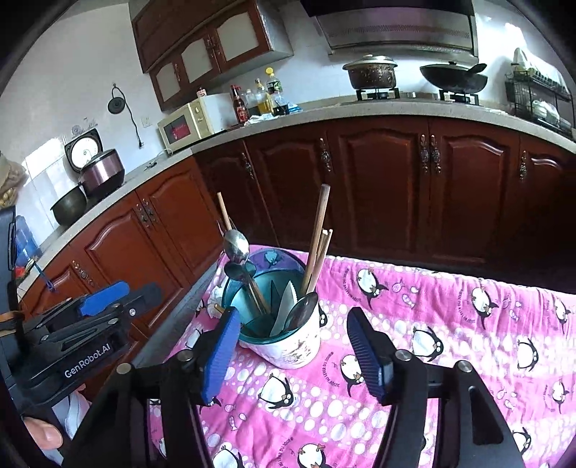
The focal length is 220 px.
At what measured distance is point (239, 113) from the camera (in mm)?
1115

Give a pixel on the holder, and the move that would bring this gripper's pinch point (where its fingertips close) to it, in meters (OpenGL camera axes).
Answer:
(296, 347), offset (0.007, -0.074, -0.122)

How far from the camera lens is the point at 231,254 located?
267 millimetres

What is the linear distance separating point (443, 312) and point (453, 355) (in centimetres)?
6.9

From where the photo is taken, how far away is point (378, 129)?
0.674 metres

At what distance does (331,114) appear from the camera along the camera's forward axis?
0.699 meters

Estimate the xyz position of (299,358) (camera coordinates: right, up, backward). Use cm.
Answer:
(1.3, -13.6, -27.5)

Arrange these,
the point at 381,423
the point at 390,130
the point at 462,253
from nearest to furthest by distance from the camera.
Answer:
the point at 381,423 < the point at 390,130 < the point at 462,253

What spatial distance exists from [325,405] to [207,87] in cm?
185.5

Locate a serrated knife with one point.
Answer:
(288, 302)

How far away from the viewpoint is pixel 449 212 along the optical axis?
738 millimetres

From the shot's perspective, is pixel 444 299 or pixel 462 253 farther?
pixel 462 253

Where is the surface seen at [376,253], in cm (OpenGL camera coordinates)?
(43.4, 1.3, -106.4)

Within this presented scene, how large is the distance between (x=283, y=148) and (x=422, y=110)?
599mm

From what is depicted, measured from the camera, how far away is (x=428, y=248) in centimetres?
89.5

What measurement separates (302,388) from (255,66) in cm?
165.6

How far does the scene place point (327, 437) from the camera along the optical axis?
0.207 metres

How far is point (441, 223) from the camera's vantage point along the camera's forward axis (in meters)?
0.785

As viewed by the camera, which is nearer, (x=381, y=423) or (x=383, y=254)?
(x=381, y=423)
